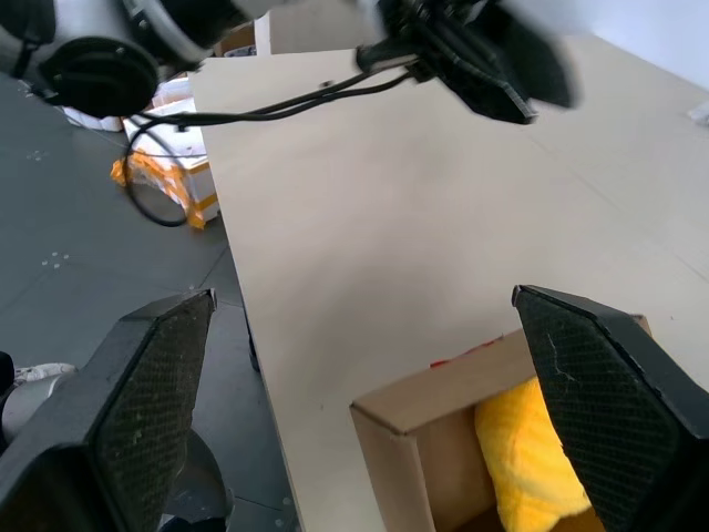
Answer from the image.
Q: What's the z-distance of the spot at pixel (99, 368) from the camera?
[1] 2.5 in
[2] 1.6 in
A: [1]
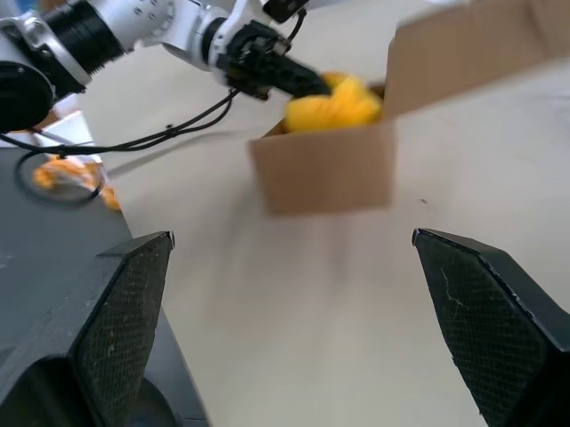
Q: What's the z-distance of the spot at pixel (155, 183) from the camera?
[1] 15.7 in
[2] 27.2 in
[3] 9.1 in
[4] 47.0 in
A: [1]
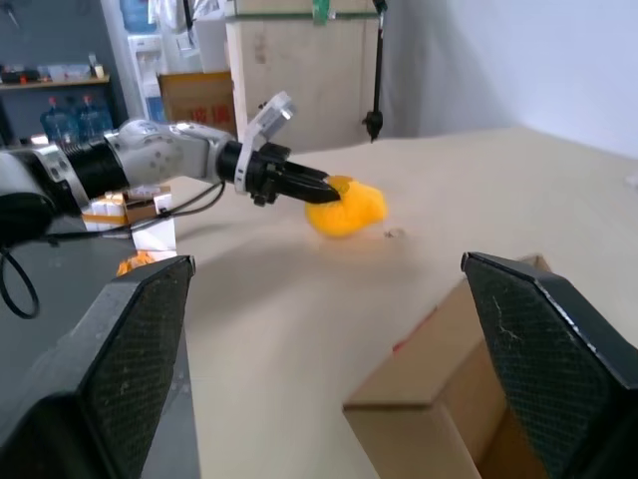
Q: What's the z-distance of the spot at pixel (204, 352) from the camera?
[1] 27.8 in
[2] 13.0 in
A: [2]
